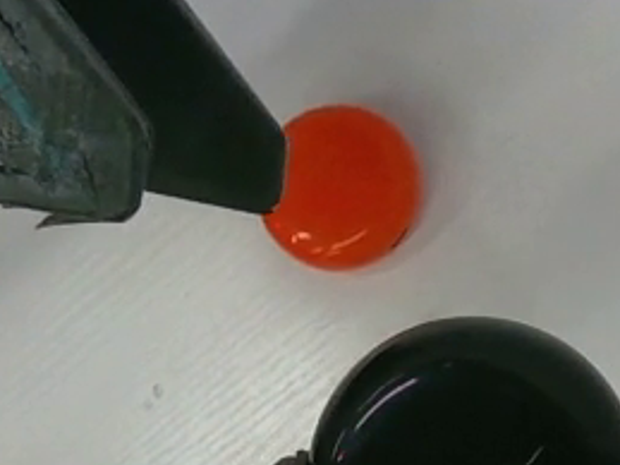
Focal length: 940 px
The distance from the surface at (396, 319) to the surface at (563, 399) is 16.2 centimeters.
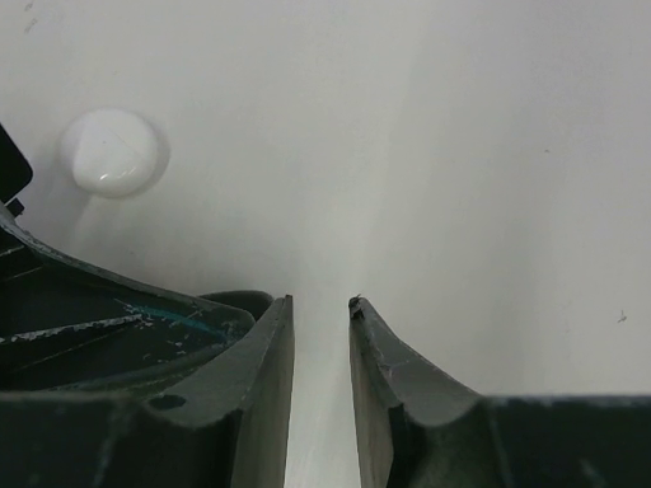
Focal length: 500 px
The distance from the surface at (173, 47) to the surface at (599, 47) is 27.6 centimeters.
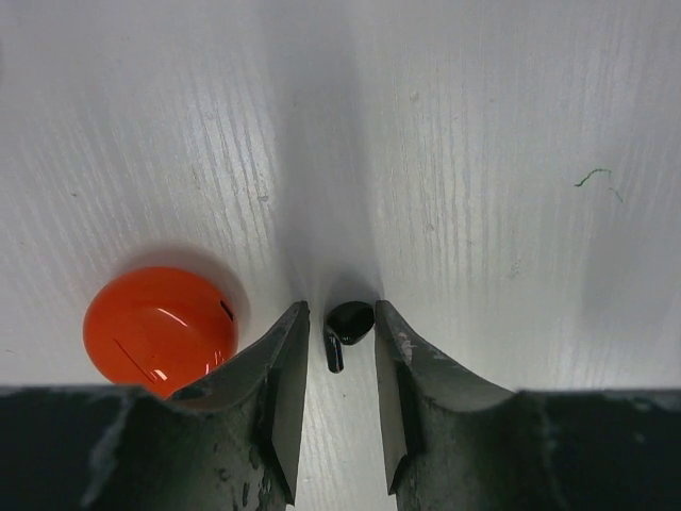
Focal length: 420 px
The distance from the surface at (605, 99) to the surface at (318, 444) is 17.0 centimeters.
